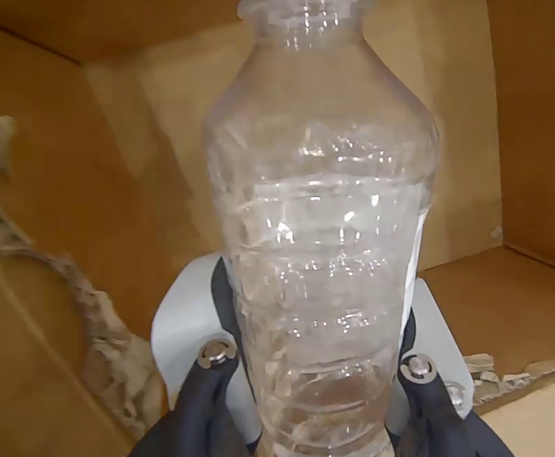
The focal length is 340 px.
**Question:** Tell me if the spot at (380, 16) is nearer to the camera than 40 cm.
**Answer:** Yes

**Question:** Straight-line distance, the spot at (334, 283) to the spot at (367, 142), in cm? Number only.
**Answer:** 3.3

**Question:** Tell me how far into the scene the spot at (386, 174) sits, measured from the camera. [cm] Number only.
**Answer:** 7.5

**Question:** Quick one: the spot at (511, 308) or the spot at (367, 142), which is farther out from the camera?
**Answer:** spot at (511, 308)

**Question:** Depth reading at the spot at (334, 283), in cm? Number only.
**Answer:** 8.1

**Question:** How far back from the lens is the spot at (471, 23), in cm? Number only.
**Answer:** 26.0

